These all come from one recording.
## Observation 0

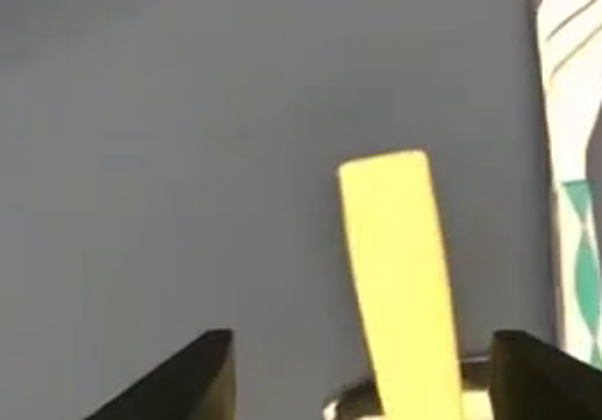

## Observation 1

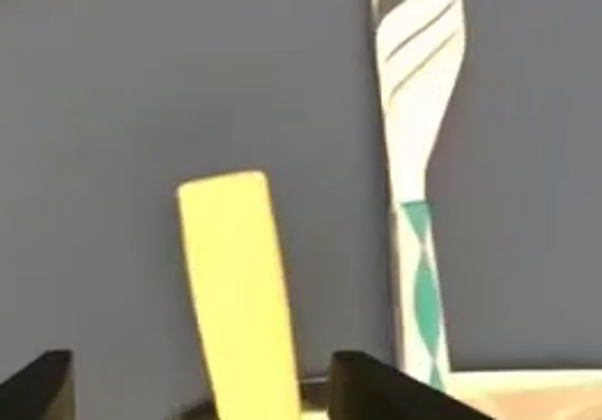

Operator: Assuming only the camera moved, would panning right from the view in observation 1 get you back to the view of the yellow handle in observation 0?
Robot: no
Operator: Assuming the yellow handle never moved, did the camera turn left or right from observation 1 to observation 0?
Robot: left
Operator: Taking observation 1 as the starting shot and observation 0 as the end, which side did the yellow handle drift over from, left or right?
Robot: left
